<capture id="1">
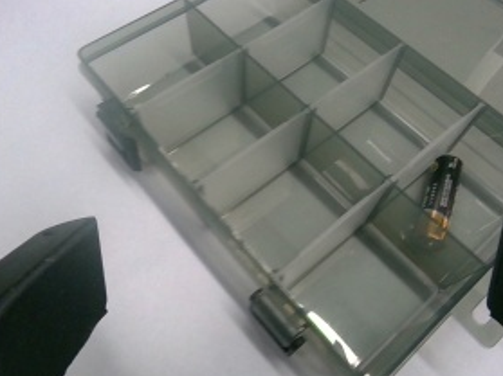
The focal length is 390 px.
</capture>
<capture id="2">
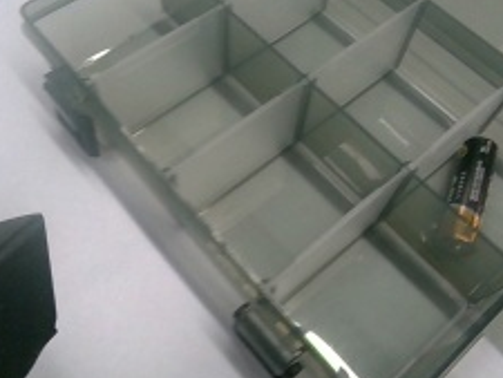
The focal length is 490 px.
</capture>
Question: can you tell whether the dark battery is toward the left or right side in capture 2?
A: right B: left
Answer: A

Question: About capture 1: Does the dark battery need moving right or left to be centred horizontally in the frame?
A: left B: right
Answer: A

